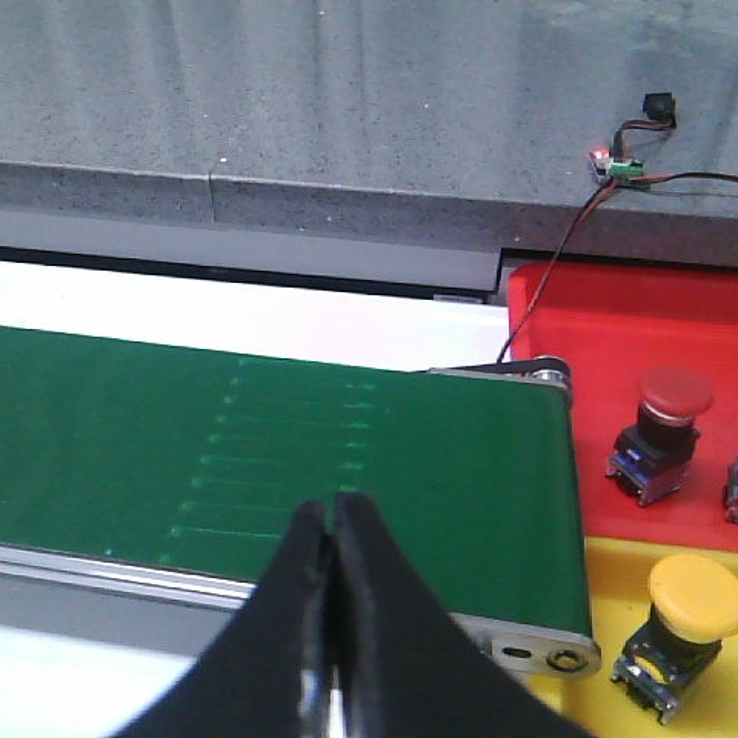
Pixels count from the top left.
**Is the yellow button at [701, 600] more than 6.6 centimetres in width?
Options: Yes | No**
No

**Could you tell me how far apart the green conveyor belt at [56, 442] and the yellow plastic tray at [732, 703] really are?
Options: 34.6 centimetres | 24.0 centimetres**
34.6 centimetres

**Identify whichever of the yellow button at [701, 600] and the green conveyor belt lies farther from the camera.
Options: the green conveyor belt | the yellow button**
the green conveyor belt

